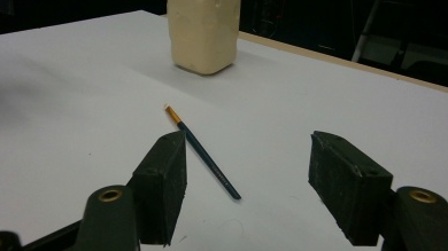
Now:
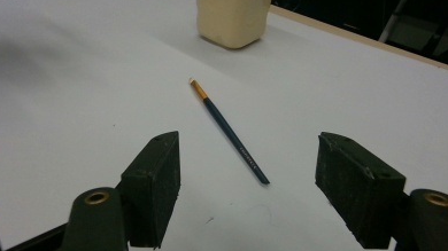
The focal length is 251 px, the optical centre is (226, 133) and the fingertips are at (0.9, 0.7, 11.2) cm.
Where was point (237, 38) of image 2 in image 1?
[209, 64]
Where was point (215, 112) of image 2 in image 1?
[189, 135]
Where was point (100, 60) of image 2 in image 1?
[77, 94]
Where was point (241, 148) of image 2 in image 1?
[214, 166]
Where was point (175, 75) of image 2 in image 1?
[150, 102]
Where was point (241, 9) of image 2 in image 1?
[210, 38]
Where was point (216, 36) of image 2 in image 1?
[190, 64]
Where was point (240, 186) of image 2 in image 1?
[213, 203]
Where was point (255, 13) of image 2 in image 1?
[225, 40]
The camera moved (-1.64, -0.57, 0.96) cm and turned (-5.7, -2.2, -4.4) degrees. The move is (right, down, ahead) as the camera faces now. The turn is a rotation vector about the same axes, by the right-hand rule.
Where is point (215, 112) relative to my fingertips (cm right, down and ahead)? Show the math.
Match in image 1: (189, 135)
Lens distortion: small, but there's too little parallax to triangulate reliably
Estimated depth ≈ 23.4 cm
Right of the camera = (x - centre x) · depth / focal length = (215 - 226) · 23.4 / 251 = -1.0 cm
Down from the camera = (y - centre y) · depth / focal length = (112 - 133) · 23.4 / 251 = -2.0 cm
From the fingertips = (right, down, depth) - fingertips = (-1.0, -2.0, 23.4) - (0.9, 0.7, 11.2) = (-1.9, -2.7, 12.2) cm
Between the fingers? no
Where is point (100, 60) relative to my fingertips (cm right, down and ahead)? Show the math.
Match in image 1: (77, 94)
Lens distortion: small
Without the rotation = (77, 94) rotated by (5.7, 2.2, 4.4) degrees = (91, 58)
Shift in x = 91 - 100 = -9 px, too small to triangulate
Estimated depth ≈ 29.7 cm
Right of the camera ≈ -15.1 cm
Down from the camera ≈ -8.8 cm
From the fingertips = (right, down, depth) - fingertips = (-15.1, -8.8, 29.7) - (0.9, 0.7, 11.2) = (-16.0, -9.5, 18.5) cm
Between the fingers? no
